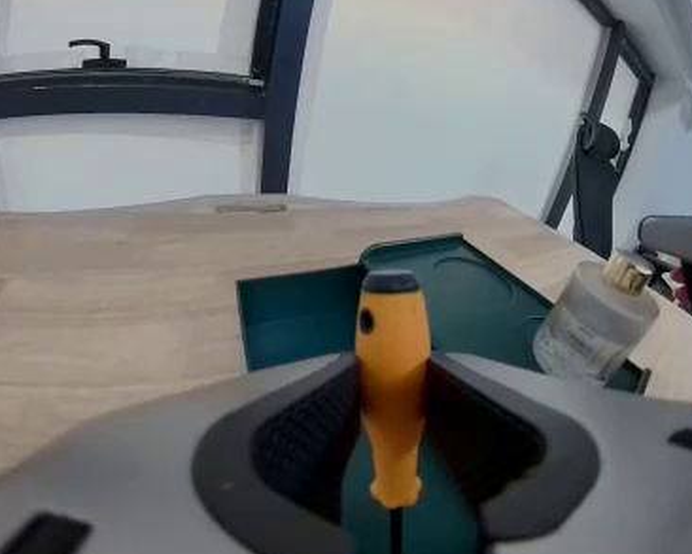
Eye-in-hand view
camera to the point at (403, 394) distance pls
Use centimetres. About 11.0 cm from the camera.
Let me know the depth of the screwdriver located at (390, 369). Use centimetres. Somewhere near 10.8 cm.
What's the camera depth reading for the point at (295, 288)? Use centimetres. 24.8 cm, roughly.
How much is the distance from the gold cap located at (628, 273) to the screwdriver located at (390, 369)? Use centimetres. Straight line: 14.8 cm.
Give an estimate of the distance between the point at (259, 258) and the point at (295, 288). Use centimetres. Around 12.0 cm, point to point.
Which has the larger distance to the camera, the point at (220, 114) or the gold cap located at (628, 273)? The point at (220, 114) is deeper.
